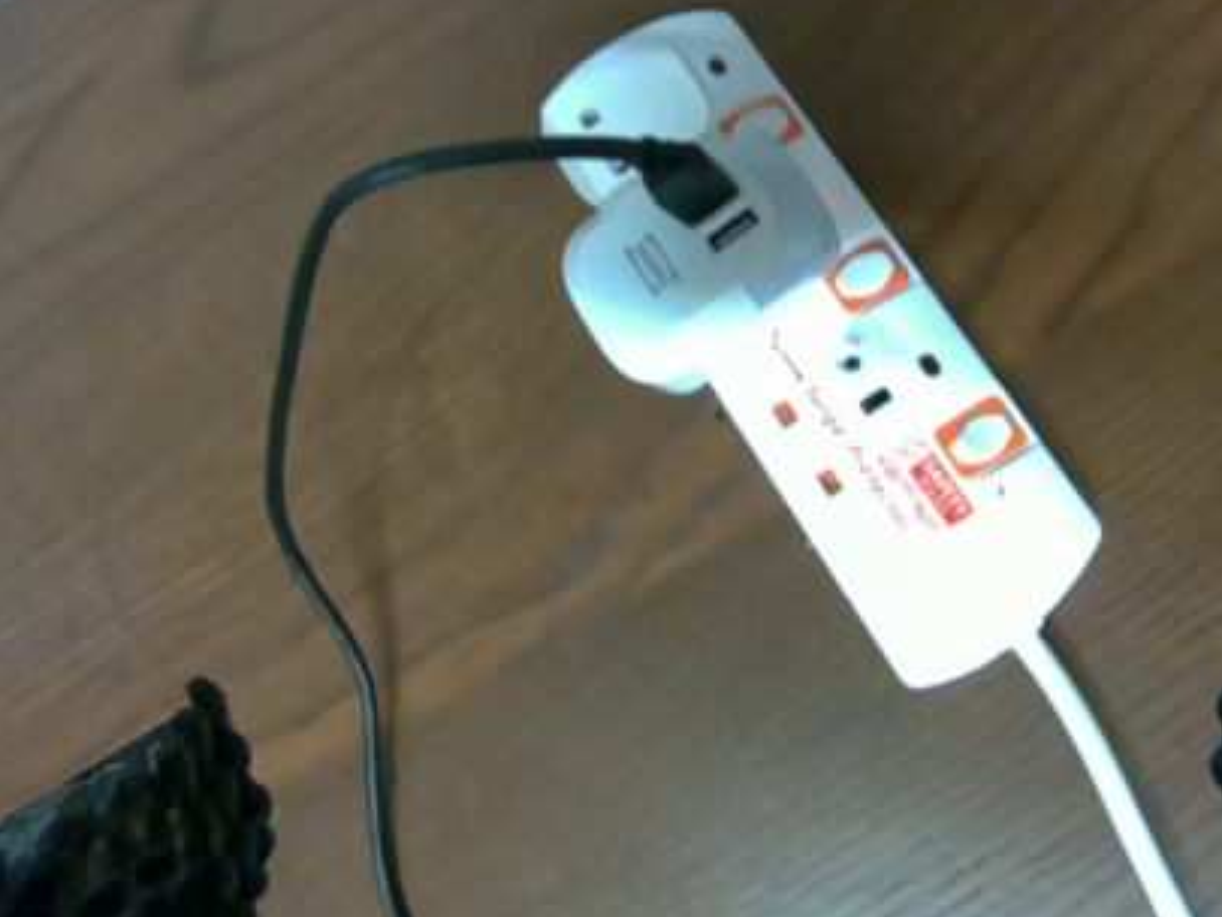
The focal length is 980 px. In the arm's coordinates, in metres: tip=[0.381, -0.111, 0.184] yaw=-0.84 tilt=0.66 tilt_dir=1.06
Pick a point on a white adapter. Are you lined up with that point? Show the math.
White adapter: at (764, 303)
Where the gripper would land if lowered straight down: (871, 654)
Gap right in the image ≈ -0.020 m
Gap up in the image ≈ 0.087 m
Image right, in the arm's axes = (cos(yaw), sin(yaw)) = (cos(-0.84), sin(-0.84)) = (0.667, -0.745)
Image up, in the arm's axes = (-sin(yaw), cos(yaw)) = (0.745, 0.667)
Move = gap right × image right + gap up × image up = -0.020 × (0.667, -0.745) + 0.087 × (0.745, 0.667) = (0.051, 0.073) m
New position = tip + move = (0.381, -0.111) + (0.051, 0.073) = (0.432, -0.038) m
Distance to move = √(0.051² + 0.073²) = 0.089 m
Lined up (within 0.02 m)? 0.089 ≥ 0.02, so no
